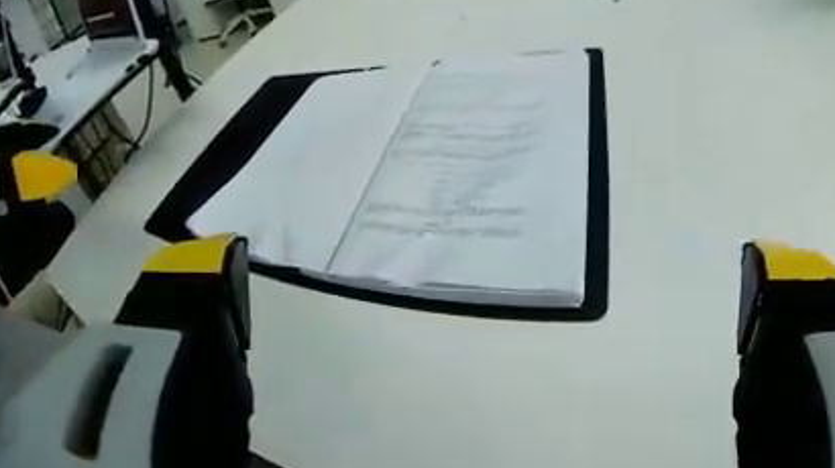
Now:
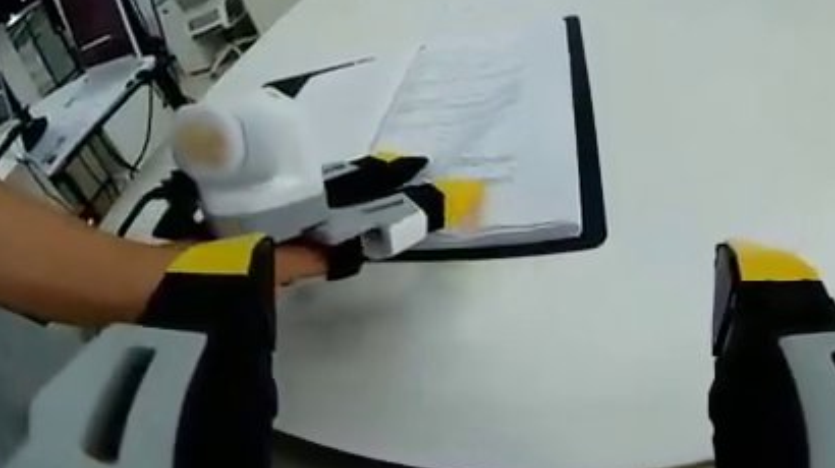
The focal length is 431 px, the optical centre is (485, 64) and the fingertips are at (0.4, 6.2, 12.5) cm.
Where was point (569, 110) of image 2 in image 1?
[584, 161]
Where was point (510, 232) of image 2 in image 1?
[511, 294]
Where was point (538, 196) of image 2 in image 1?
[543, 258]
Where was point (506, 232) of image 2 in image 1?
[507, 293]
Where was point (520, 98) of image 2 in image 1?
[534, 140]
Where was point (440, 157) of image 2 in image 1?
[445, 199]
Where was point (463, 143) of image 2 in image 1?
[470, 185]
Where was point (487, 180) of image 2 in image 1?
[492, 232]
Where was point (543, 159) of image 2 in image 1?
[551, 215]
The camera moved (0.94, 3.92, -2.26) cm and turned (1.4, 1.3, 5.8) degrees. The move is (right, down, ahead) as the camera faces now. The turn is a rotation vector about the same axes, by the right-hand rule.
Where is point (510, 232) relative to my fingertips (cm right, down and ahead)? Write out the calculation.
Match in image 1: (511, 294)
Lens distortion: too large to triangulate
Depth ~ 25.9 cm
Right of the camera ~ 1.5 cm
Down from the camera ~ 10.7 cm
From the fingertips = (right, down, depth) - fingertips = (1.5, 10.7, 25.9) - (0.4, 6.2, 12.5) = (1.1, 4.5, 13.4) cm
If I closed now, would that point be between the fingertips? no
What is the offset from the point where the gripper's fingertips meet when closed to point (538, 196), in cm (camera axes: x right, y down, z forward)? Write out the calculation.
Match in image 1: (543, 258)
Lens distortion: too large to triangulate
Depth ~ 27.5 cm
Right of the camera ~ 3.5 cm
Down from the camera ~ 8.8 cm
From the fingertips = (right, down, depth) - fingertips = (3.5, 8.8, 27.5) - (0.4, 6.2, 12.5) = (3.1, 2.6, 15.0) cm
If I closed now, would that point be between the fingertips? no
